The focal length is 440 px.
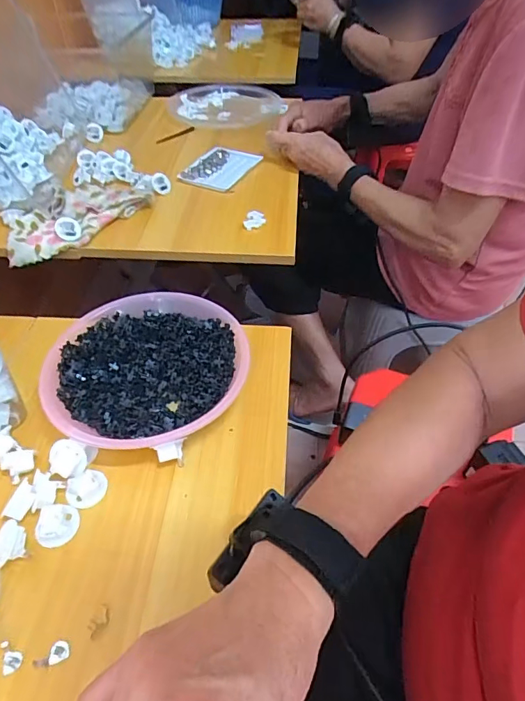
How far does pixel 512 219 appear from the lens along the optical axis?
0.618 m

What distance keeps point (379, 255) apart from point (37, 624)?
27.34 inches

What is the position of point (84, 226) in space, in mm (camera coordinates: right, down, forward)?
(-247, -173, 618)

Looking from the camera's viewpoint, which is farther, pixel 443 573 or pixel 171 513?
pixel 171 513

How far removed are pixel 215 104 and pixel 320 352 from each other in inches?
22.32

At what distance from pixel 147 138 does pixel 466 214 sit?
0.607 metres

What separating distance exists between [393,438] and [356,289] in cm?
61.8

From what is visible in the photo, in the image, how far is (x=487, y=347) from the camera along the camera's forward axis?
0.306 metres

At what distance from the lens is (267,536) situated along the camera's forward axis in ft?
0.797

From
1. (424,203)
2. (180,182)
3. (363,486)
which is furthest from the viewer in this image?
(180,182)

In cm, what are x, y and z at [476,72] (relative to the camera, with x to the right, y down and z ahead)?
(26.2, -33.9, 54.4)

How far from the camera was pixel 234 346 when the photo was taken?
44.8 centimetres

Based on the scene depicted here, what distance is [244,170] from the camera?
75.9 cm

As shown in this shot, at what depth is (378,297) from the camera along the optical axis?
868mm

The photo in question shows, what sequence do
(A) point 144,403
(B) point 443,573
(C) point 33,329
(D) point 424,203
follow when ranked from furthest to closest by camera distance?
(D) point 424,203 → (C) point 33,329 → (A) point 144,403 → (B) point 443,573

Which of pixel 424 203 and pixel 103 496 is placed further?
pixel 424 203

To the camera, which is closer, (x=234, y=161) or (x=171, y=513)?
(x=171, y=513)

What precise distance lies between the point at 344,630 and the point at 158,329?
32.8 cm

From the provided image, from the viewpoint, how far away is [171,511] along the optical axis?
0.362 m

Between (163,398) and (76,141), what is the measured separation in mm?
603

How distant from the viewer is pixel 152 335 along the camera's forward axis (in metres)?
0.479

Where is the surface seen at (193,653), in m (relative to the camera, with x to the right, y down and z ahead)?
(-0.029, 0.128, 0.188)

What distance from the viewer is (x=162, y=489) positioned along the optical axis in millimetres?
374
